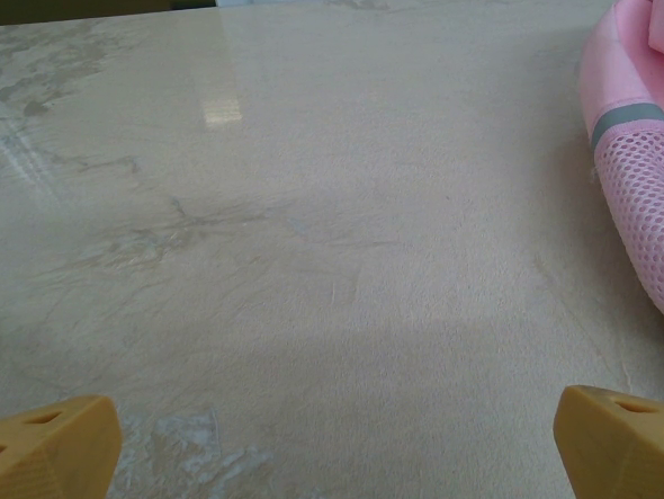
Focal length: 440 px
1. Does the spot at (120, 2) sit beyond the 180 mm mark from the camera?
Yes
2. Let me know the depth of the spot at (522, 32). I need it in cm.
The depth is 32.1 cm.
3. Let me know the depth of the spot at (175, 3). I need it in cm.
Its depth is about 42.7 cm.
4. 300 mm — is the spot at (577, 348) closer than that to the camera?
Yes
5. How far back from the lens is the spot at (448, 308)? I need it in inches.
The camera is 7.2 in from the spot at (448, 308).
